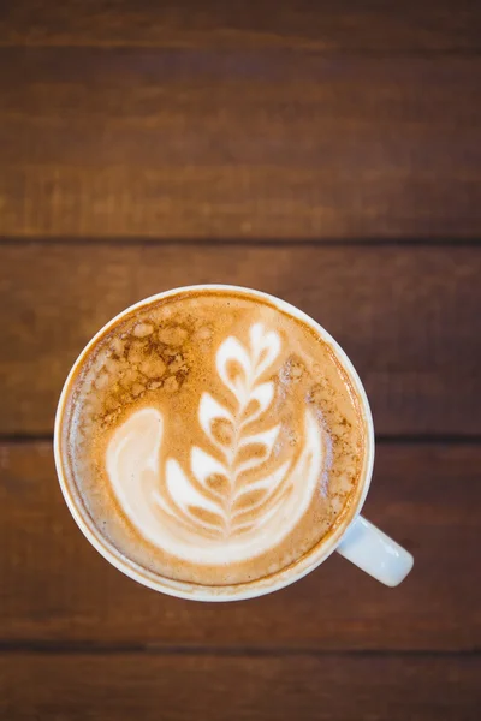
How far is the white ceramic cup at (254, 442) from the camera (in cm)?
41.9
